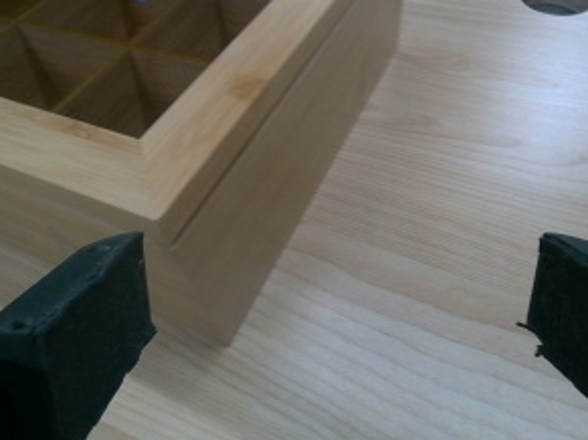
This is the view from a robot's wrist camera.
- Would you say point 330,382 lies more than 300 millimeters from where the camera is? Reply YES or NO.
- NO.
- At which pixel can you see the box, and how far away, in mm?
- 269,112, 160 millimeters
